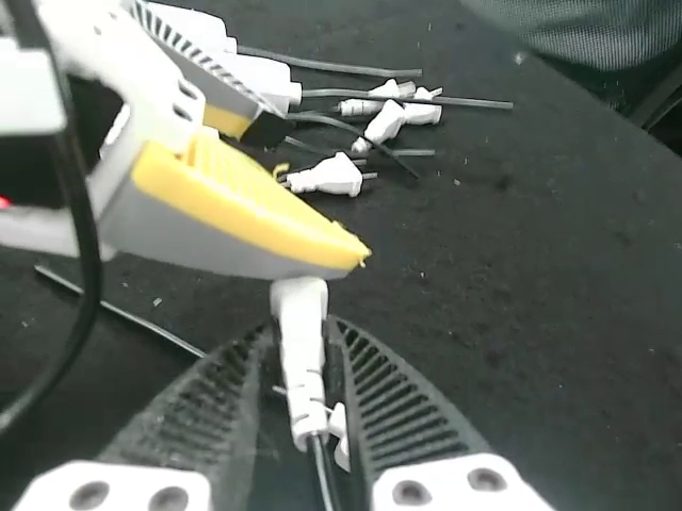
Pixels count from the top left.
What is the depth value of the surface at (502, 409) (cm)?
That's 21.0cm.
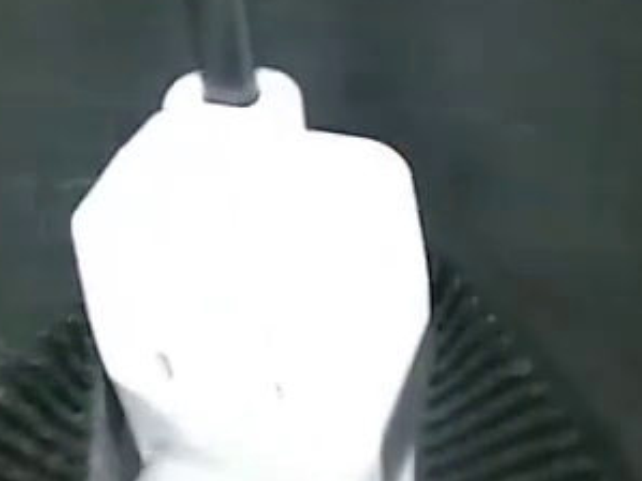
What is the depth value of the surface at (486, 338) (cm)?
That's 11.2cm.
